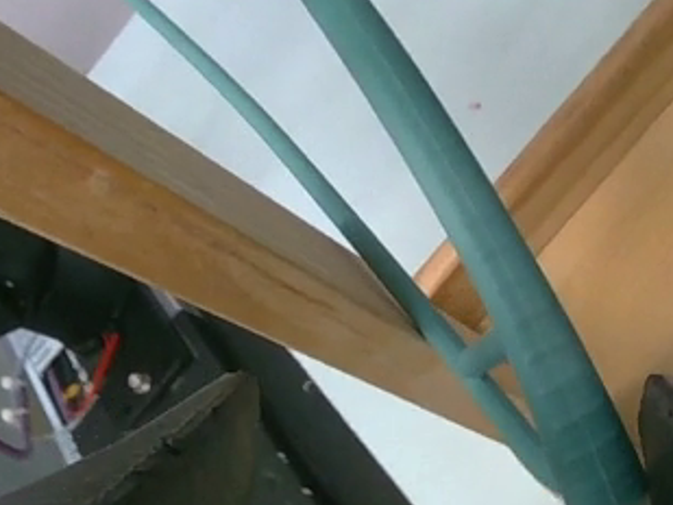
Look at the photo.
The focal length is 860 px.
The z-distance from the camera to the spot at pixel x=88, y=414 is 60.0 cm.
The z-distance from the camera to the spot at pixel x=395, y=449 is 44.5 cm.
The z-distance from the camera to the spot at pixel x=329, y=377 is 49.3 cm.
